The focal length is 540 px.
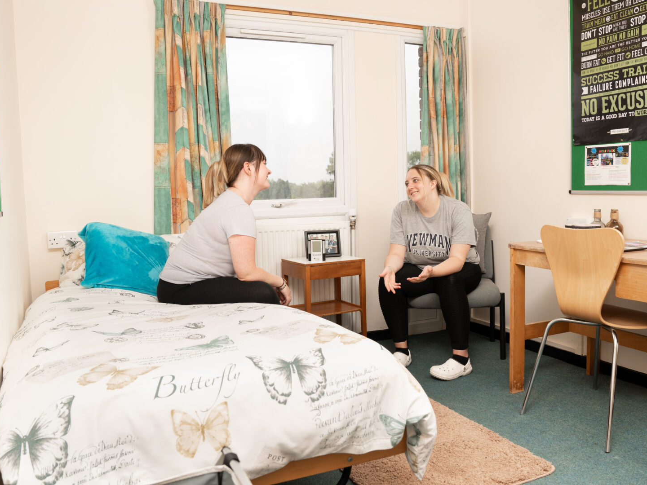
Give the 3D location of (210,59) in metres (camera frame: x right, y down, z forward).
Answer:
(-0.66, -1.07, 3.17)

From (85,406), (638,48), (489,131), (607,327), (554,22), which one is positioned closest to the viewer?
(85,406)

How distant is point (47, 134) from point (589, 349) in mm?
3103

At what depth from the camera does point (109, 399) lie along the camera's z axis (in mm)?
1162

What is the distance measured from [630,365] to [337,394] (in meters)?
2.07

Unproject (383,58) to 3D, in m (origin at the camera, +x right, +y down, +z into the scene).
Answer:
(0.41, -1.26, 3.63)

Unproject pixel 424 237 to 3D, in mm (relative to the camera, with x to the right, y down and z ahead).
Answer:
(596, -28, 3107)

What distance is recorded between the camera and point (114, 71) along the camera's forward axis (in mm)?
3077

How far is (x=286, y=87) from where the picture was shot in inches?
139

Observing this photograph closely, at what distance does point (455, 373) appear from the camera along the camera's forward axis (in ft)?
9.24

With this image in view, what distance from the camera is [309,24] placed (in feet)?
11.3

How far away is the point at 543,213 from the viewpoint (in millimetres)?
3169

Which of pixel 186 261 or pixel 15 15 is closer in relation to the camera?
pixel 186 261

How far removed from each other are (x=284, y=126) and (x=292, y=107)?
0.14m

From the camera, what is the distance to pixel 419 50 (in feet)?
12.4

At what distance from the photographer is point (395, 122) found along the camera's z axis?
369 centimetres

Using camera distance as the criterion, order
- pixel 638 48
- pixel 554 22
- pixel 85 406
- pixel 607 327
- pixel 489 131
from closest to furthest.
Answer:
pixel 85 406 → pixel 607 327 → pixel 638 48 → pixel 554 22 → pixel 489 131

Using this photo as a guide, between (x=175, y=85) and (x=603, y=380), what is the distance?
112 inches

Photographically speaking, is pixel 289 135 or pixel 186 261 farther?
pixel 289 135

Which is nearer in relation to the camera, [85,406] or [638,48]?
[85,406]

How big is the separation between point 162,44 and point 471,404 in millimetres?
2551

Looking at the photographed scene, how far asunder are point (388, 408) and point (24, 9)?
282cm

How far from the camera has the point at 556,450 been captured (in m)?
1.96
